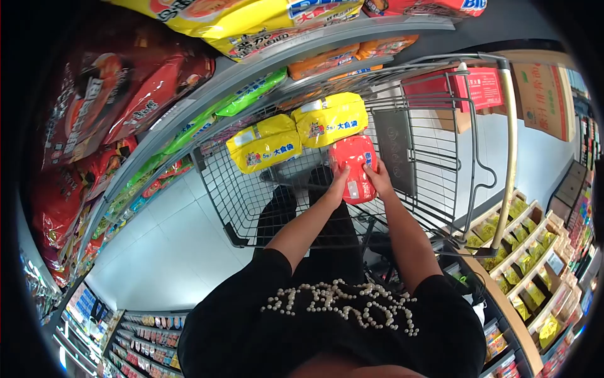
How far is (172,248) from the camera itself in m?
1.612

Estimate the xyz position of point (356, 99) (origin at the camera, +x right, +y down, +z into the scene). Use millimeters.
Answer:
(138, -321, 525)

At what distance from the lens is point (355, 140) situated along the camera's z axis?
22.85 inches

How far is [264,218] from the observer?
768 millimetres

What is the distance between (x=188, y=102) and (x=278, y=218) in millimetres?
564

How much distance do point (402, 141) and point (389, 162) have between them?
10.7 centimetres

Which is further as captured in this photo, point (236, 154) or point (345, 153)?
point (345, 153)

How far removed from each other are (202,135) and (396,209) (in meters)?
0.660

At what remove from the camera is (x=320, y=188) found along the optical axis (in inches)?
32.61

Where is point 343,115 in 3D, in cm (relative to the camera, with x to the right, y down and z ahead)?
(9.9, -27.0, 55.0)

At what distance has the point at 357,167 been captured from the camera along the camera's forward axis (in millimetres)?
630

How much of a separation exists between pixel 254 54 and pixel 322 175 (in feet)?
2.028

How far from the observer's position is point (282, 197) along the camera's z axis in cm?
82.7

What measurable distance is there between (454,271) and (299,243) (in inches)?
60.61

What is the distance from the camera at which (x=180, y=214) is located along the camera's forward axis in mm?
1408

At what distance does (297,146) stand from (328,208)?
21.8cm

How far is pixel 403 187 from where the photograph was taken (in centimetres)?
57.2

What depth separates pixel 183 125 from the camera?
0.299 meters

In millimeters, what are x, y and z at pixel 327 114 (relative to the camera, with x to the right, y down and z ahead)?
(48, -271, 548)
